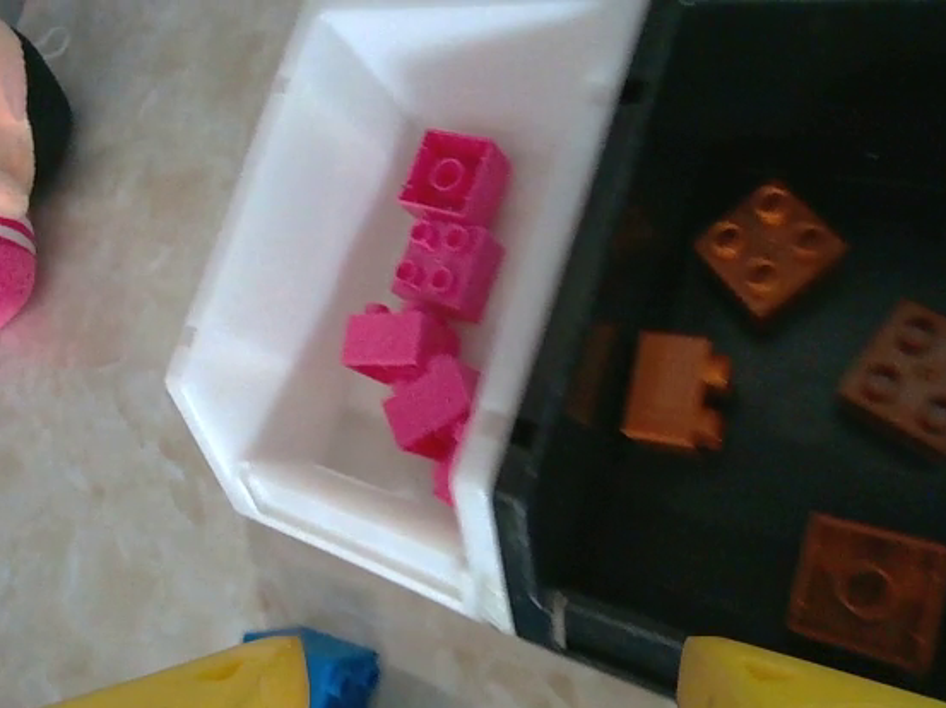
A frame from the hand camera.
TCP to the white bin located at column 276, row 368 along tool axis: 15.9 cm
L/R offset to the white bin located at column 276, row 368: left: 7.7 cm
